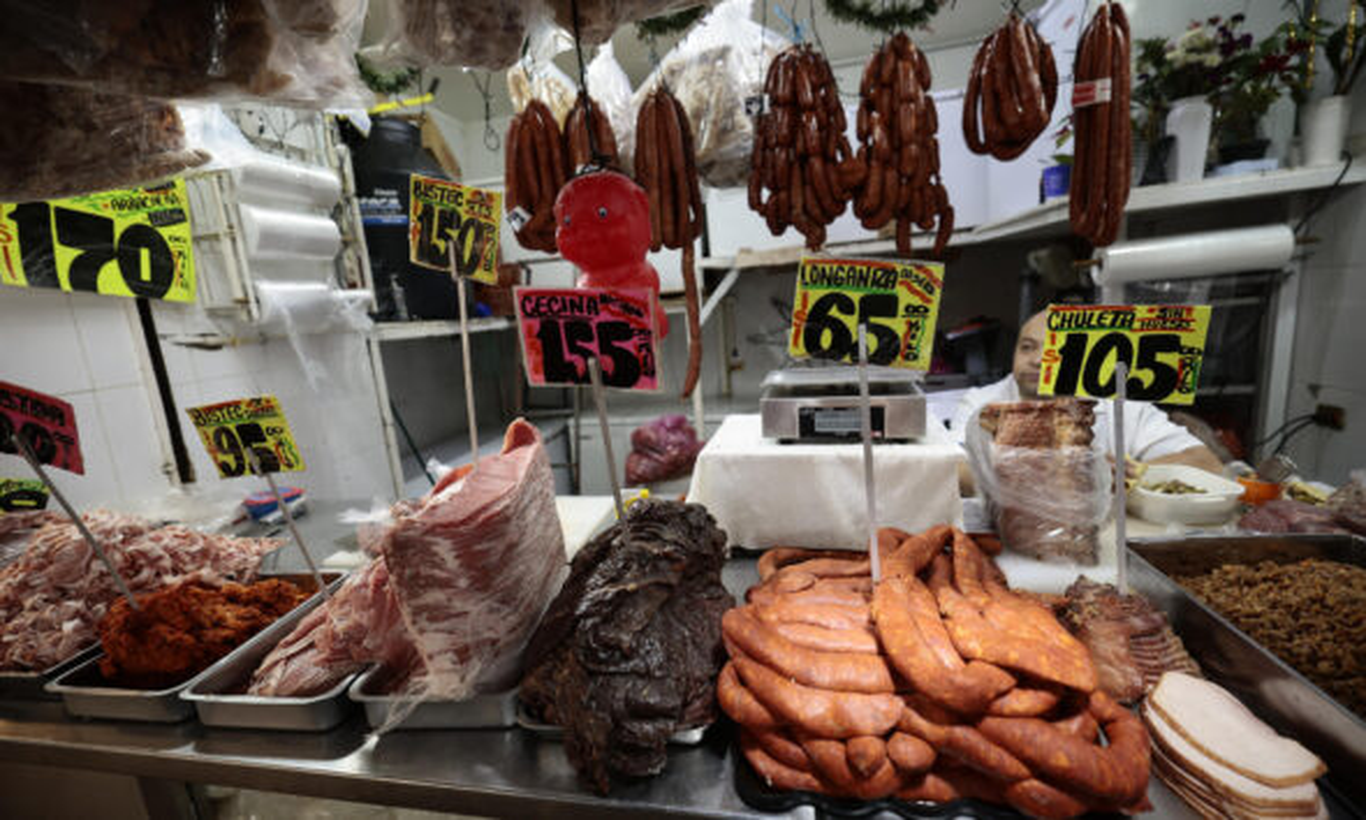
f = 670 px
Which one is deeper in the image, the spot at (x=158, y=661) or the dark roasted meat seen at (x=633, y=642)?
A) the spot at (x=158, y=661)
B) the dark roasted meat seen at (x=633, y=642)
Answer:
A
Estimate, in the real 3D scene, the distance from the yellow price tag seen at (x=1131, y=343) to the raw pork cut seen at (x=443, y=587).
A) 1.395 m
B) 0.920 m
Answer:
B
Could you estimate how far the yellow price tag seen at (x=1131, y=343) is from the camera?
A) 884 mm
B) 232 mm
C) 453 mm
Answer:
A
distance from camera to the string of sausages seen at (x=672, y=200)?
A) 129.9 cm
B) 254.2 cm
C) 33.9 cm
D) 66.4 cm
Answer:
A
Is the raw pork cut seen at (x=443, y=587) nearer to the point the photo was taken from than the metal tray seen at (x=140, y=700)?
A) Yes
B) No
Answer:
A
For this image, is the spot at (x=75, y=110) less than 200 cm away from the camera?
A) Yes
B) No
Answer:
A
